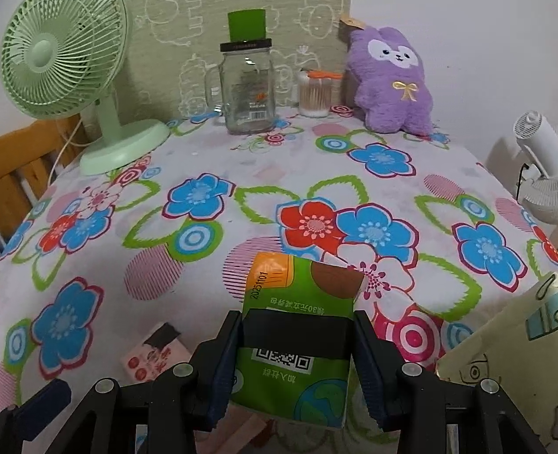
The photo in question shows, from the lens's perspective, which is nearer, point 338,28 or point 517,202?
point 517,202

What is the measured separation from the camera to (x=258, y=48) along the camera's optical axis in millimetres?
305

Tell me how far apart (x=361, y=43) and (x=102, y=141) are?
0.467m

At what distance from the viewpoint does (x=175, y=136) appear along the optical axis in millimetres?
411

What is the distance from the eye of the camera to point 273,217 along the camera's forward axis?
9.25 inches

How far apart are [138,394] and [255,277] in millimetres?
72

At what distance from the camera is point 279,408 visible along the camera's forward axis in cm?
8.4

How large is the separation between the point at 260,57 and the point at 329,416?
0.384 metres

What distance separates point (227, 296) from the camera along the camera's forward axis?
176 millimetres

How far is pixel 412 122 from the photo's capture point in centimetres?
36.5

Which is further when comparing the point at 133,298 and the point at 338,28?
the point at 338,28

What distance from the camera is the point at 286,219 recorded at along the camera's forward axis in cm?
23.2

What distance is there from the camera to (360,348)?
0.295 ft

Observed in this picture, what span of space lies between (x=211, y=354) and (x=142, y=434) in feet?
0.298

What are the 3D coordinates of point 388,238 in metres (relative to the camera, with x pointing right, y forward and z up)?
(0.089, 0.209, -0.008)

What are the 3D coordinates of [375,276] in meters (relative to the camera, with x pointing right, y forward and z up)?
(0.067, 0.180, -0.034)

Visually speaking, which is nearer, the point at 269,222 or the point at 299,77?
the point at 269,222

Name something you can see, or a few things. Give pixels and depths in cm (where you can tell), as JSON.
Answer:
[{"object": "purple plush toy", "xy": [391, 80], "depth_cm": 34.6}, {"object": "glass mug jar", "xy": [248, 89]}, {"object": "flowered tablecloth", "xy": [193, 256], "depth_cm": 20.5}, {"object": "pink pack", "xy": [154, 355], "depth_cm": 14.0}, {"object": "green desk fan", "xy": [66, 62]}, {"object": "cream cartoon-print bag", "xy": [554, 344]}]
